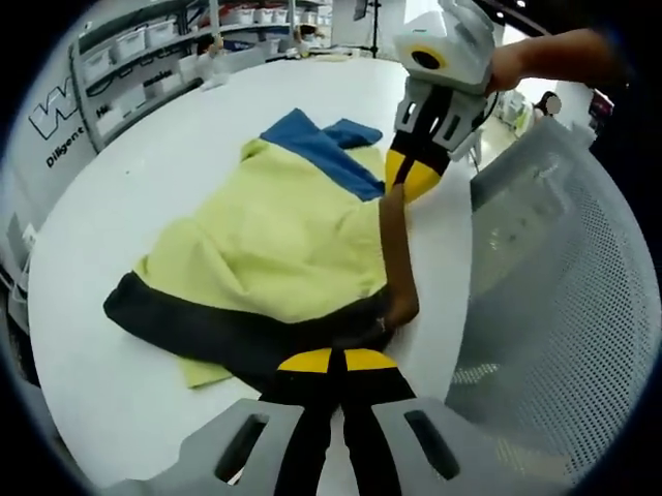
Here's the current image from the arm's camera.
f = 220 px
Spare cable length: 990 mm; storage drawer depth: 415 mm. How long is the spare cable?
The spare cable is 990 mm long.
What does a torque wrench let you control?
How tightly a fastener is turned.
How far into the scene is the surface at (463, 300), counting from the camera? Tell me briefly.
It's about 0.163 m away.
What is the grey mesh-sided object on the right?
Basket
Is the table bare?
No, clothing is on it.
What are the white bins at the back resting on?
The white bins are on the shelves.
